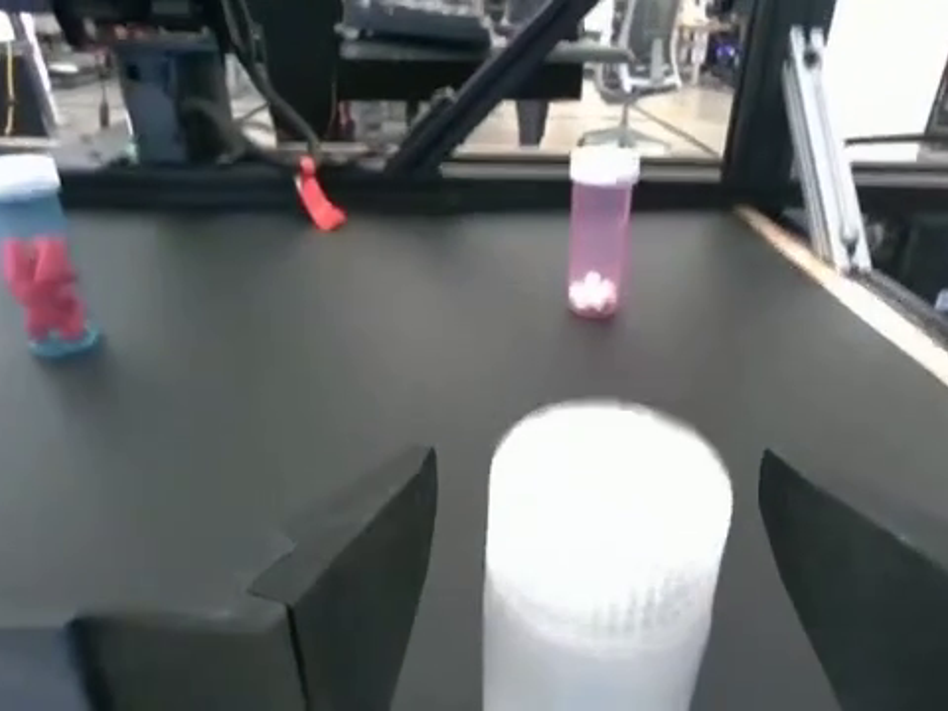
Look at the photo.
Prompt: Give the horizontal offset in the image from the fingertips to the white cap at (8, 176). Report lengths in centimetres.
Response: 17.7 to the left

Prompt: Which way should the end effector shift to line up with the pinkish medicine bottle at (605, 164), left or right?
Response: right

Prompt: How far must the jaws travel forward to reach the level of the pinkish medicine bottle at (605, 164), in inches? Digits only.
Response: 6.2

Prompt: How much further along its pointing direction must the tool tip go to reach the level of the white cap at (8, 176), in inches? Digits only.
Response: 4.2

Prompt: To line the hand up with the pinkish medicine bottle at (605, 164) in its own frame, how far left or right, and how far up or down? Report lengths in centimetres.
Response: 1.3 to the right, 4.3 up

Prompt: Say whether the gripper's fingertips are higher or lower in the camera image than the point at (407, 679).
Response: higher

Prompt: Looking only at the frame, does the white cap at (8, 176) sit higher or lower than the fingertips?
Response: higher

